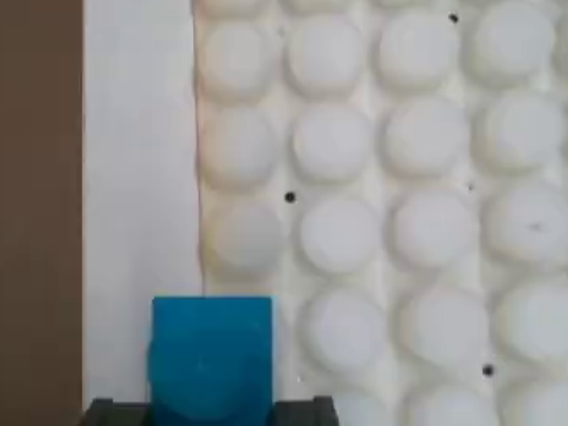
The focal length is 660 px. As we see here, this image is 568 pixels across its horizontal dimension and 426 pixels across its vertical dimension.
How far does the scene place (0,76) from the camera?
10.15 inches

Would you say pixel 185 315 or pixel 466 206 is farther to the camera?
pixel 466 206

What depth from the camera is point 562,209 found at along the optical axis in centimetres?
21.4

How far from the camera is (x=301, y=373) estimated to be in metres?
0.213

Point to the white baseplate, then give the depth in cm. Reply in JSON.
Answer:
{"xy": [507, 236], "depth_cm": 21.4}

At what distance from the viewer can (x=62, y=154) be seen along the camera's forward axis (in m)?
0.251

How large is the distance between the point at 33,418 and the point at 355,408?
11.7 cm

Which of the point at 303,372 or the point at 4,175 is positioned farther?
the point at 4,175

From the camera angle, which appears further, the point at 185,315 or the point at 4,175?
the point at 4,175

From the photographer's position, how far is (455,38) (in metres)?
0.232

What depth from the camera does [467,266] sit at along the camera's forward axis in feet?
0.722

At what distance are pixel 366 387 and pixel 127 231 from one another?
0.333 ft

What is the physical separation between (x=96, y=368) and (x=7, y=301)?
0.043 meters

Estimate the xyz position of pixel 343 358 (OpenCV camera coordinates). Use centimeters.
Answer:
(1.9, 4.6, 21.1)

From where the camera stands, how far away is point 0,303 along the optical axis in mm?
241

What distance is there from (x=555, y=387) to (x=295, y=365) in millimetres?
81

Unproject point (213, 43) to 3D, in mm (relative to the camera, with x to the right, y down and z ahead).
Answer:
(-25, -58, 228)

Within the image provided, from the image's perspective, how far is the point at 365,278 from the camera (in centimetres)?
22.0
